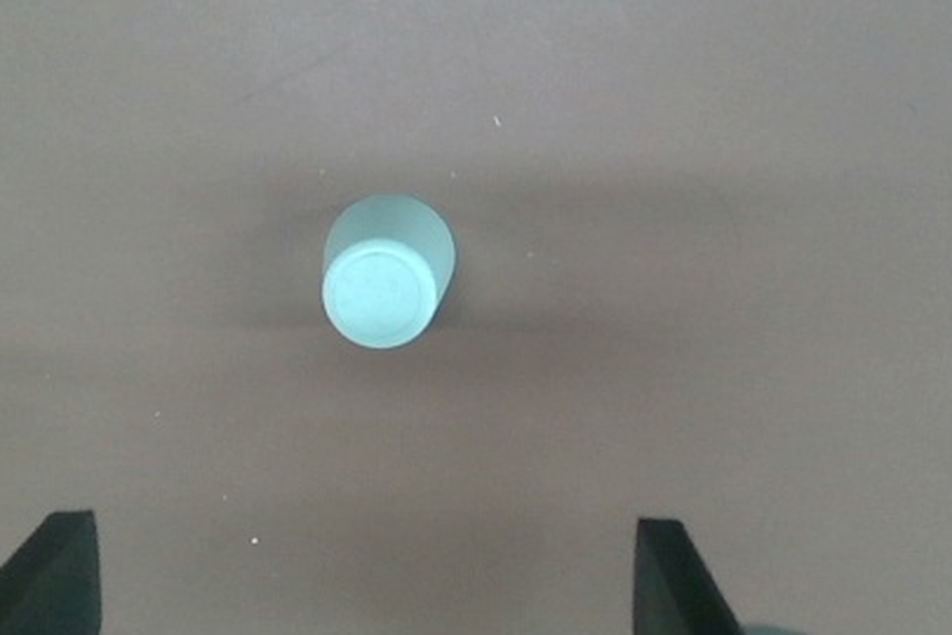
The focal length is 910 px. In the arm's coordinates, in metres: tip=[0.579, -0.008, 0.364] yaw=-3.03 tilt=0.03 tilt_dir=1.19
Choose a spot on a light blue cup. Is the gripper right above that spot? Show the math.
Light blue cup: at (391, 252)
Where the gripper would land: (418, 238)
Error right in the image ≈ -0.012 m
Error up in the image ≈ -0.004 m
Image right, in the arm's axes = (cos(yaw), sin(yaw)) = (cos(-3.03), sin(-3.03)) = (-0.994, -0.111)
Image up, in the arm's axes = (-sin(yaw), cos(yaw)) = (0.111, -0.994)
Move = error right · image right + error up · image up = -0.012 · (-0.994, -0.111) + (-0.004) · (0.111, -0.994) = (0.011, 0.005) m
Goal = tip + move = (0.579, -0.008) + (0.011, 0.005) = (0.590, -0.003) m
Distance to move = √(0.011² + 0.005²) = 0.012 m
Lined up (within 0.02 m)? 0.012 < 0.02, so yes
